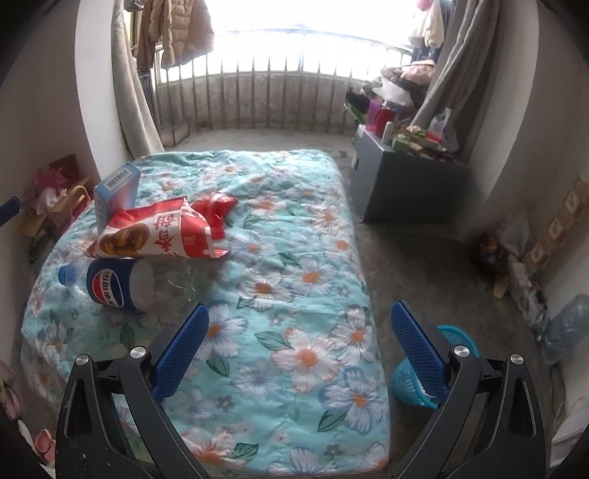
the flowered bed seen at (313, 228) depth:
14 inches
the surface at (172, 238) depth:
8 inches
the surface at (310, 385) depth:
8 inches
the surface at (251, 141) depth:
70 inches
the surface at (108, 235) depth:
7 inches
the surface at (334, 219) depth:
14 inches
